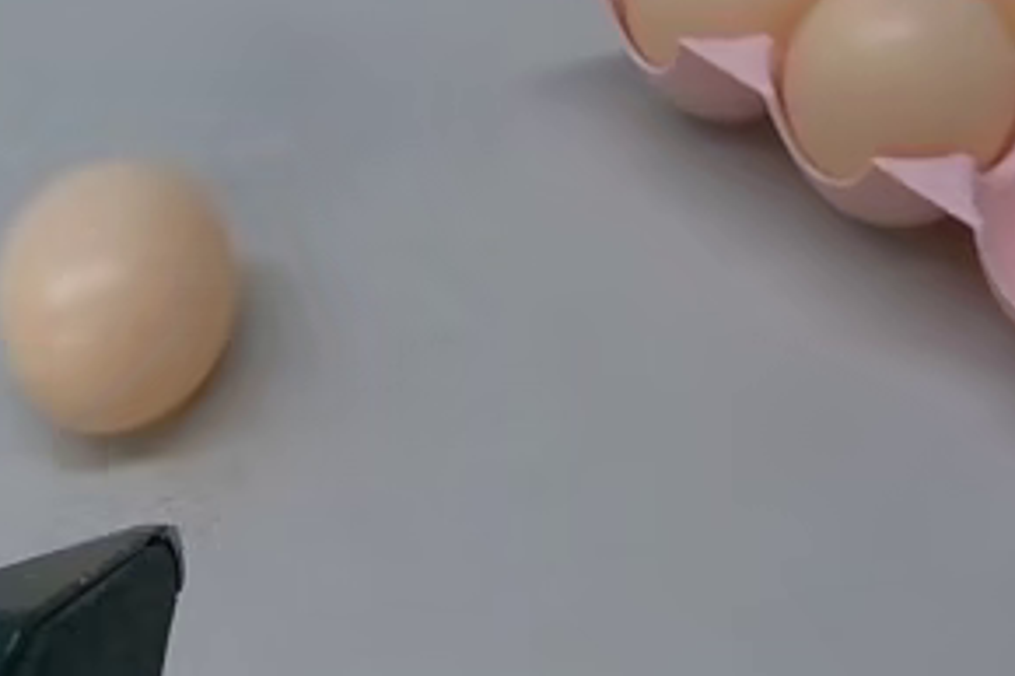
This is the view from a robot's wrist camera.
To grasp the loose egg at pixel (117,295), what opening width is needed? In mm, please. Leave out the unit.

39

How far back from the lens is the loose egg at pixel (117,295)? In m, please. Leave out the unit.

0.208

